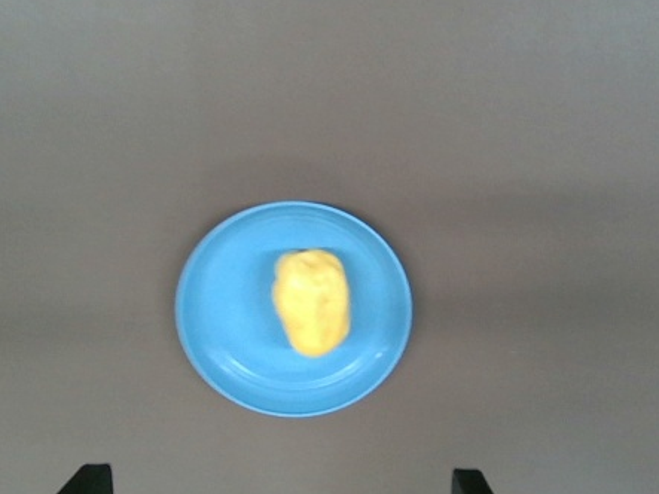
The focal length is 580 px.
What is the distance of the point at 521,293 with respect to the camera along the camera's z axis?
50.7 centimetres

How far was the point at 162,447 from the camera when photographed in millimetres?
542

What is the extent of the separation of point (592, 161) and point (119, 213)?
39.3 cm

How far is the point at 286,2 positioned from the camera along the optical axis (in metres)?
0.436

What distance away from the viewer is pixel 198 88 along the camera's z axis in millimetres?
451

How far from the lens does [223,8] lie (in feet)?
1.430

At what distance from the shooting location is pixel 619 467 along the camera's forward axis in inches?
22.16

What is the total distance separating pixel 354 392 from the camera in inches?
20.02

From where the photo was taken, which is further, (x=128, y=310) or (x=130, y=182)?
(x=128, y=310)

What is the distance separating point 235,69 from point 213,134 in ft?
0.175

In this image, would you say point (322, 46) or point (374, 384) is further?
point (374, 384)

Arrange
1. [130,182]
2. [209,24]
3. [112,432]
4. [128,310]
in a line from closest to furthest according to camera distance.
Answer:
[209,24] < [130,182] < [128,310] < [112,432]

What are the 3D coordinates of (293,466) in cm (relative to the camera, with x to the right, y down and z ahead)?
(-3.5, 21.4, 55.2)

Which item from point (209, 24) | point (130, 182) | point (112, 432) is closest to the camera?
point (209, 24)

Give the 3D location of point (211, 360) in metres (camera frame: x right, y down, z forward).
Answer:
(-0.105, 0.101, 0.507)

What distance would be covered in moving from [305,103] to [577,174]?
0.232 meters

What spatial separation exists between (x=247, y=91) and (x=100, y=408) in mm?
320

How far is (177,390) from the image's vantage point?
52.5cm

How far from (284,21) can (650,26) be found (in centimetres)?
28.1

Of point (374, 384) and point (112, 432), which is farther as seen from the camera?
point (112, 432)

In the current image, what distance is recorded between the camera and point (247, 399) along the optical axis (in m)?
0.515

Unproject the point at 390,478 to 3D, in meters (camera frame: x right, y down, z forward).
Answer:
(0.060, 0.229, 0.559)

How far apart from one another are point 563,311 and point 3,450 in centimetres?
54.1
